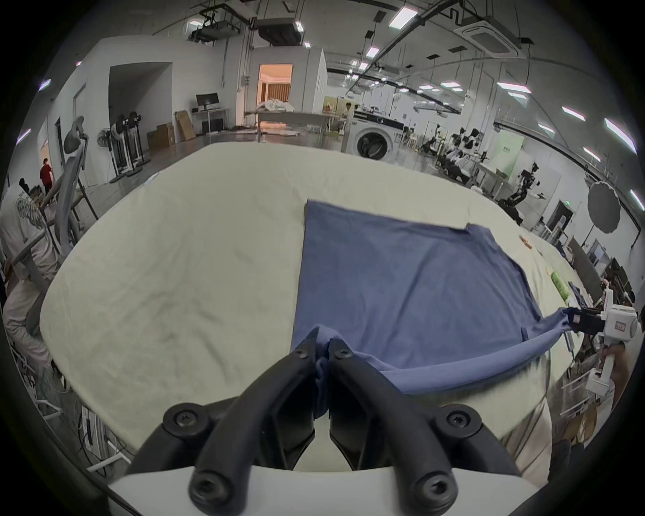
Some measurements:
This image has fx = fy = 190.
the point at (213, 311) distance to camera ... 8.2 inches
the point at (190, 291) observed depth ... 8.6 inches
camera proximity the point at (250, 107) vs the point at (332, 204) ... the point at (332, 204)
the point at (332, 109) observed depth ... 208.9 inches
